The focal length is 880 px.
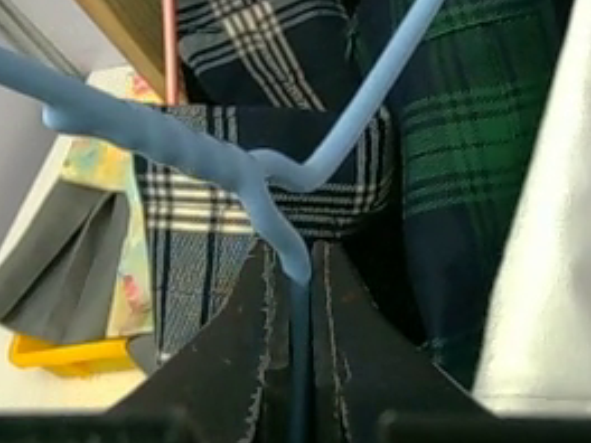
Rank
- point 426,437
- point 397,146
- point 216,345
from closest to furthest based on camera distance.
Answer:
point 426,437
point 216,345
point 397,146

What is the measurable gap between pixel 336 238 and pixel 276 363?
8.98 inches

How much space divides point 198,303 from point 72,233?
637 mm

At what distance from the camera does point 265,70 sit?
0.417 m

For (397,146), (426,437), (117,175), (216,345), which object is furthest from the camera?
(117,175)

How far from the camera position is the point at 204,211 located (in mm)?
317

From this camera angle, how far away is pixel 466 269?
294 mm

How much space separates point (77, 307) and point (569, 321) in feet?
2.310

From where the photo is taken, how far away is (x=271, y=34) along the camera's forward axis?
1.385 feet

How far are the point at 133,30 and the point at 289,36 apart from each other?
8.6 cm

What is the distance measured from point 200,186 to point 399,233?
0.075 metres

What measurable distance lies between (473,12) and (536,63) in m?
0.028

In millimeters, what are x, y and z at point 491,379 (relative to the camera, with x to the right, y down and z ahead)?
(49, 39, 225)

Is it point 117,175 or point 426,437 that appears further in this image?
point 117,175

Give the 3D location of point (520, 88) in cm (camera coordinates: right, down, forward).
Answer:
(7.6, -4.5, 29.3)

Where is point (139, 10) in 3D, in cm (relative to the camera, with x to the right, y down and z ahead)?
(-8.1, -11.1, 45.3)

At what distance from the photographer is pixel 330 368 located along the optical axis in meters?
0.090

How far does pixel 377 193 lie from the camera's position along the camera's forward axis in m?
0.318

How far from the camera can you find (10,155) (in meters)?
1.179

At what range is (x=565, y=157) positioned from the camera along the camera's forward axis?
240mm

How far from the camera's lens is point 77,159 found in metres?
0.947

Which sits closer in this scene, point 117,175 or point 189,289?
point 189,289
